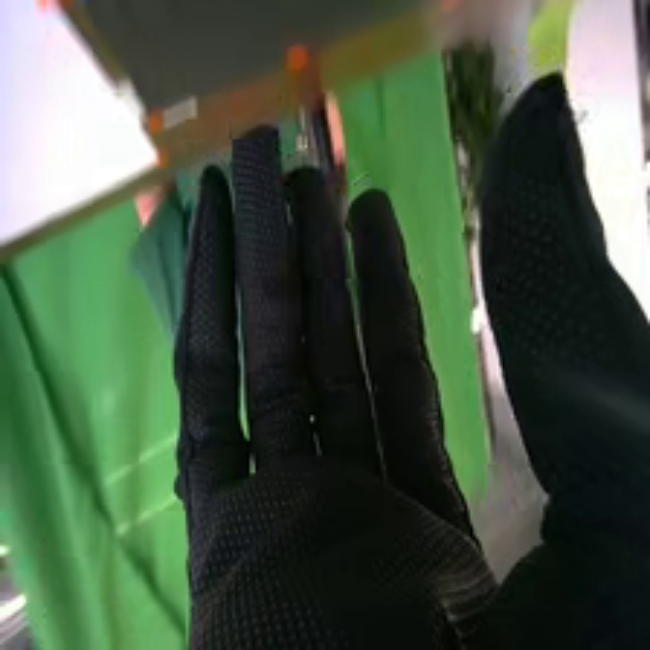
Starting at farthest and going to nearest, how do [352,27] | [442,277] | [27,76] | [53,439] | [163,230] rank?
[442,277] → [53,439] → [163,230] → [352,27] → [27,76]

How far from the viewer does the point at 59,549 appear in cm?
113.0

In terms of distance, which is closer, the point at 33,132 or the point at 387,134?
the point at 33,132

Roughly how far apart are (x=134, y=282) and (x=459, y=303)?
4.290 ft

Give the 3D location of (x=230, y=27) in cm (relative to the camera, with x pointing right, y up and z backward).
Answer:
(-5.7, 9.8, -19.2)

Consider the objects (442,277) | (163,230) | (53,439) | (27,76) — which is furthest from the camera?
(442,277)

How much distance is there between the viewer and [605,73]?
8.610ft

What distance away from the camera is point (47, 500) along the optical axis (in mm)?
1116

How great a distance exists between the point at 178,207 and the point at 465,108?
281.8 centimetres

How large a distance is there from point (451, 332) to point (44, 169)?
4.707ft

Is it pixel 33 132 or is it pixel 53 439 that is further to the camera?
pixel 53 439

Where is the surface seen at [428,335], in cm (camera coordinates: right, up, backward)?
(43.3, -3.0, -142.1)

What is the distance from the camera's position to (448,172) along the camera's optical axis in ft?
4.558

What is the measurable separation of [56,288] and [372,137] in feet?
3.821

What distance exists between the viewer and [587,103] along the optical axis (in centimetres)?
263.8

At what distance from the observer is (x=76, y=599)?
3.776 feet

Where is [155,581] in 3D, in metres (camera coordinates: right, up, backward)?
(-0.653, -0.550, -1.229)

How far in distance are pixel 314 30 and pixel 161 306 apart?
65.1 cm

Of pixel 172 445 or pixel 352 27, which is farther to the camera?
pixel 172 445

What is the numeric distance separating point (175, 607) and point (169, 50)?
4.521ft

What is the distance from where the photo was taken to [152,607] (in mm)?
1229

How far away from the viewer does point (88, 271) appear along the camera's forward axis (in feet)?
3.691

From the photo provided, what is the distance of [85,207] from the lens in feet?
0.997
